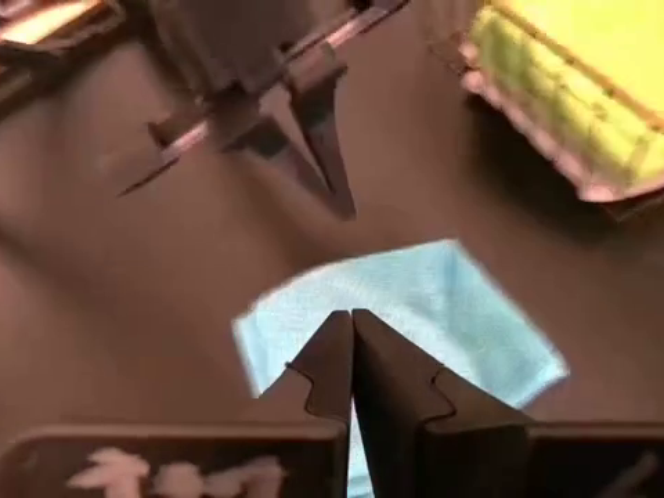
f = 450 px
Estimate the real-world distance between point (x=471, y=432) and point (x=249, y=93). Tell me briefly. Around 203 mm, point to point.
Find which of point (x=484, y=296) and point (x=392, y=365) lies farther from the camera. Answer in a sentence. Point (x=484, y=296) is deeper.
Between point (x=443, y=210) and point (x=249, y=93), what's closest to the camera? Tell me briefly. Going with point (x=249, y=93).
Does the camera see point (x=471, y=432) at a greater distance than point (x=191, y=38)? nope
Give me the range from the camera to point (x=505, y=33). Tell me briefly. Somewhere near 305 mm.
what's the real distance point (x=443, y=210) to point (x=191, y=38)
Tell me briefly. ~222 mm
